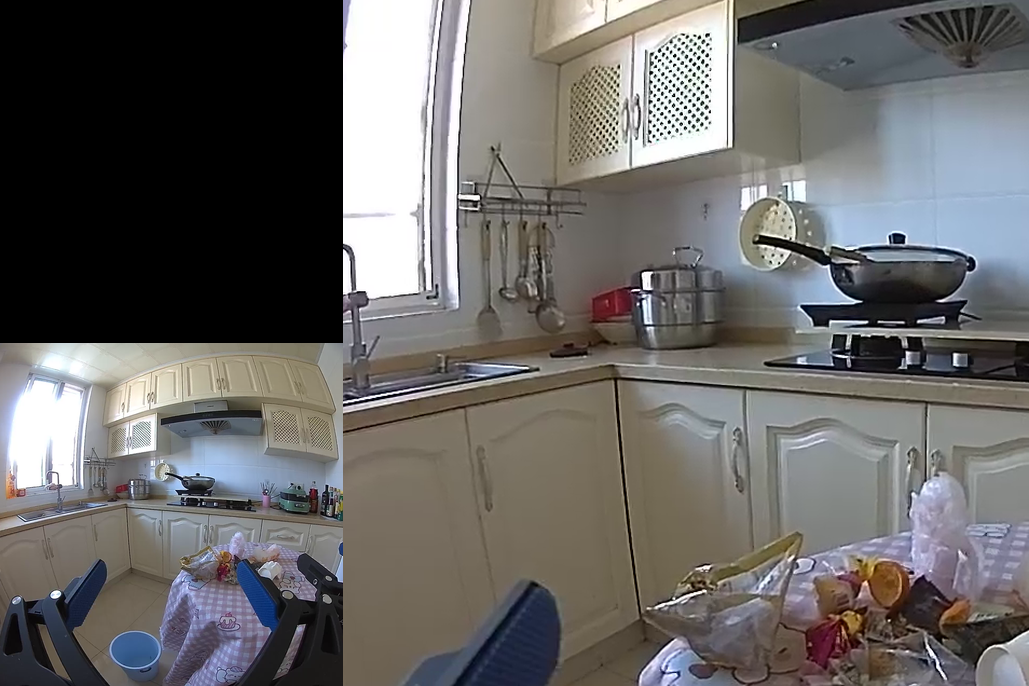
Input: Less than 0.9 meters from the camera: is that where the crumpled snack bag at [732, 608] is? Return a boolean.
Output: True
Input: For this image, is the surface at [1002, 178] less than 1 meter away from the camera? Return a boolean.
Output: False
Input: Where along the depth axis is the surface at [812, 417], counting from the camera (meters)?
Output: 1.29 meters
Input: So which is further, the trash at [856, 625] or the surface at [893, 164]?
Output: The surface at [893, 164]
